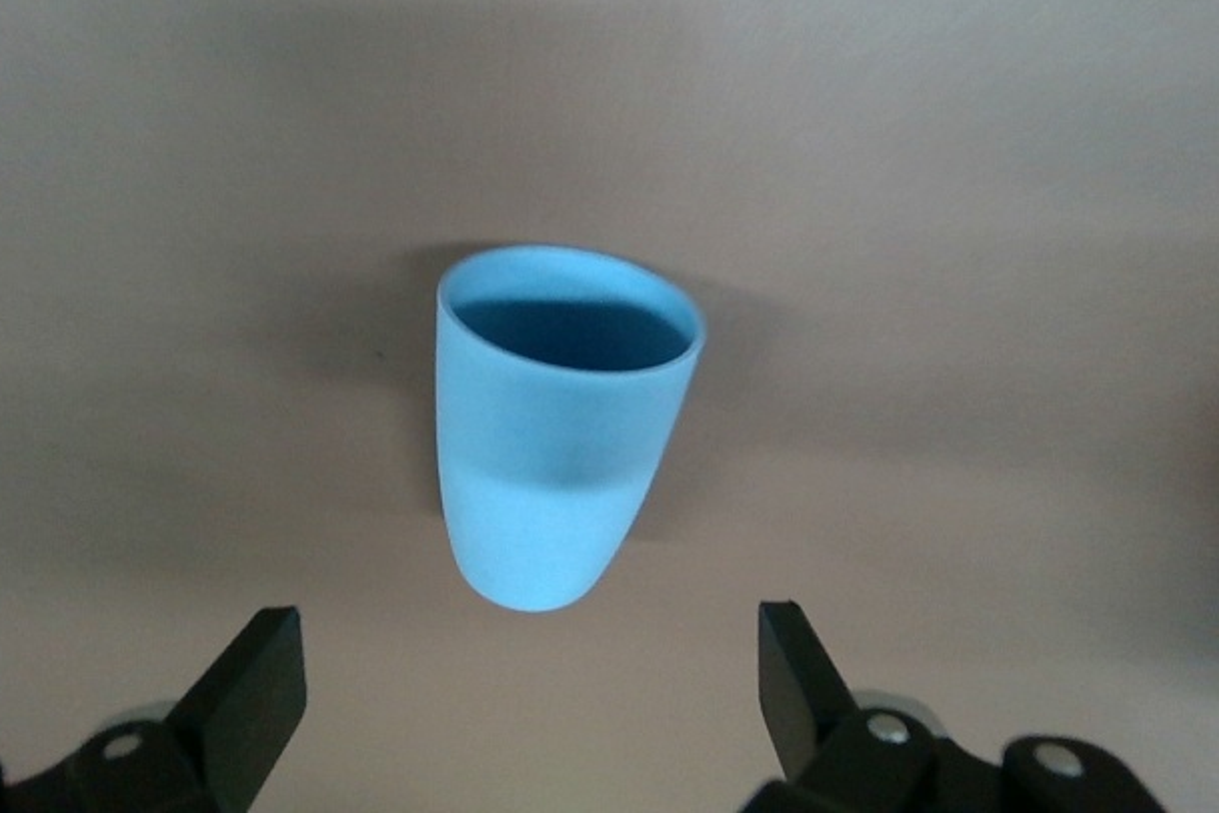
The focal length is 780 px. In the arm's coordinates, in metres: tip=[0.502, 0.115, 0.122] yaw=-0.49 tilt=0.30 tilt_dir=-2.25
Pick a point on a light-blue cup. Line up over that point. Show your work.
Light-blue cup: pixel (567, 347)
Spot straight below the gripper: (555, 461)
Offset right in the image ≈ 0.000 m
Offset up in the image ≈ 0.009 m
Image right, in the arm's axes = (cos(yaw), sin(yaw)) = (cos(-0.49), sin(-0.49)) = (0.882, -0.471)
Image up, in the arm's axes = (-sin(yaw), cos(yaw)) = (0.471, 0.882)
Move = offset right × image right + offset up × image up = 0.000 × (0.882, -0.471) + 0.009 × (0.471, 0.882) = (0.004, 0.008) m
Target = tip + move = (0.502, 0.115) + (0.004, 0.008) = (0.506, 0.123) m
Length of the move = √(0.004² + 0.008²) = 0.009 m
Lined up before moving (within 0.02 m)? 0.009 < 0.02, so yes
